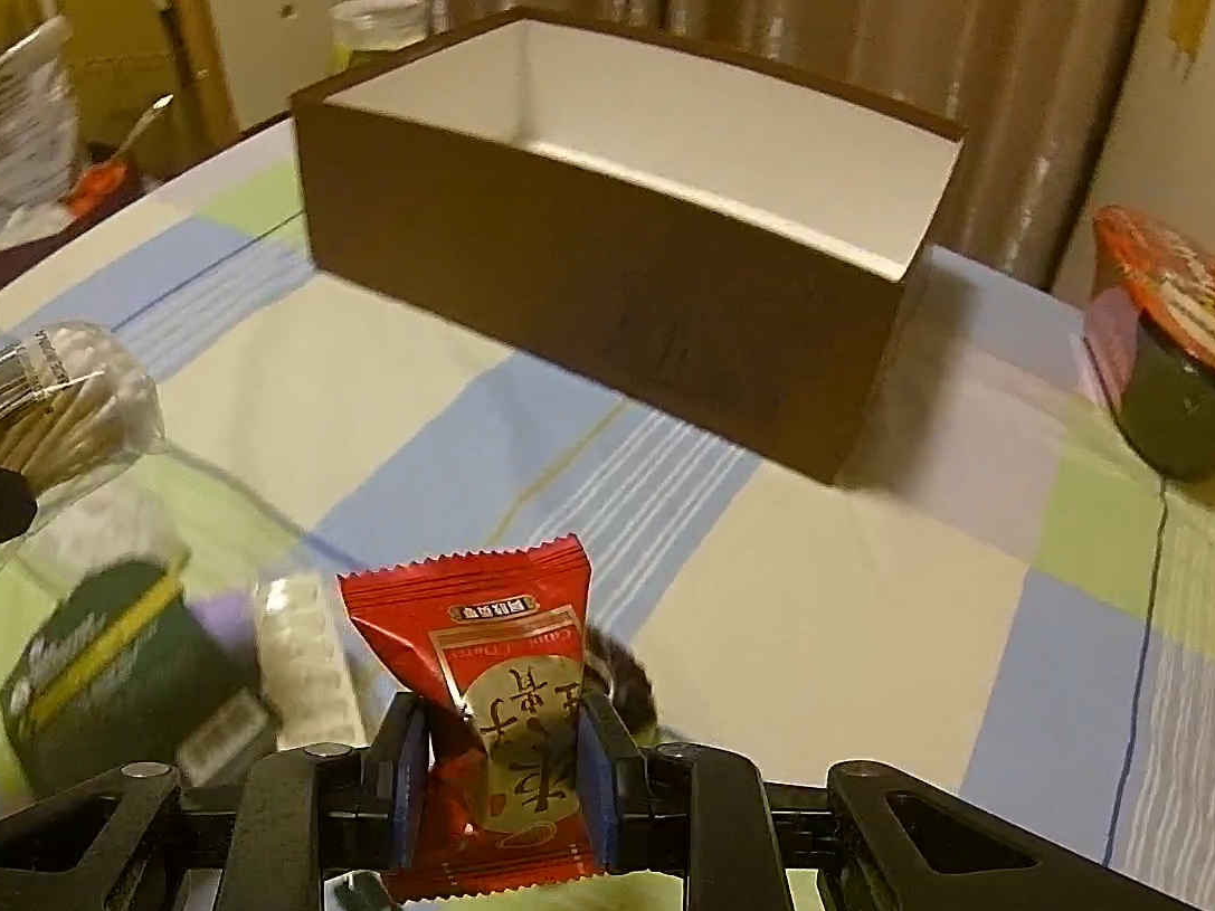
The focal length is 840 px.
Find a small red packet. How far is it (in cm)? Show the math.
Position in the image: (482, 636)
Endpoints: (461, 554), (513, 887)
Size in pixels = sqrt((513 - 461)^2 + (887 - 554)^2) = 337 px
True size ≈ 5.9 cm
Distance from the camera = focal length * true size / size in pixels = 840 * 5.9 / 337 = 14.7 cm
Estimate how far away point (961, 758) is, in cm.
28.3
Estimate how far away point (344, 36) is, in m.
0.603
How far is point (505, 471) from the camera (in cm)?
38.7
